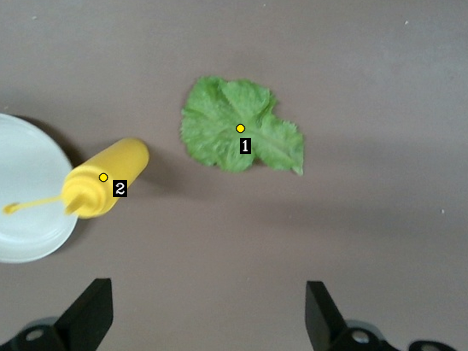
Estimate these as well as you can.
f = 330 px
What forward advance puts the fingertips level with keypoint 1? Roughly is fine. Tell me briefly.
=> 10 inches ahead.
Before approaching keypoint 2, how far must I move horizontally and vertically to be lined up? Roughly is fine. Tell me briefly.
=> Approximately 4 inches left and 1 inch up.
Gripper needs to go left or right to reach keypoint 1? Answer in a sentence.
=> Pretty sure it's right.
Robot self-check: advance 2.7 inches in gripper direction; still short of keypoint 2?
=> yes
